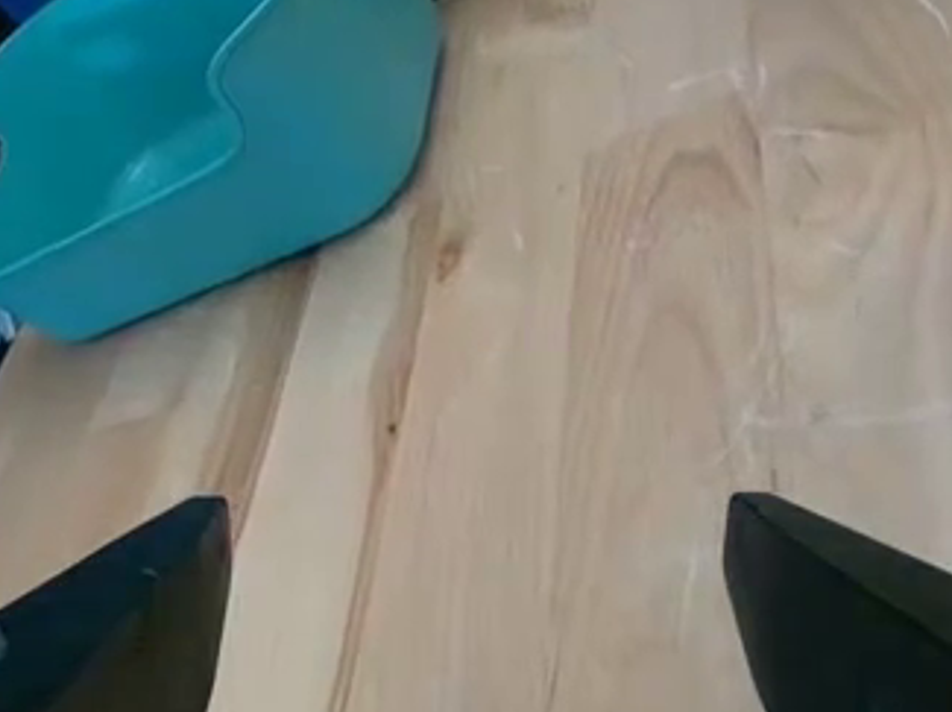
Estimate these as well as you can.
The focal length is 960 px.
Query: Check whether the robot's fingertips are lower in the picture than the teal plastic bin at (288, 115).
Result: yes
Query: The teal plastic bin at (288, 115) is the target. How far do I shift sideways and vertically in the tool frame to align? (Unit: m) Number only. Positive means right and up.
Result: -0.039, 0.027
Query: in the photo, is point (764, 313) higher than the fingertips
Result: yes
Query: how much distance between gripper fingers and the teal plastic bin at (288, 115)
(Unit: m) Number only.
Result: 0.187
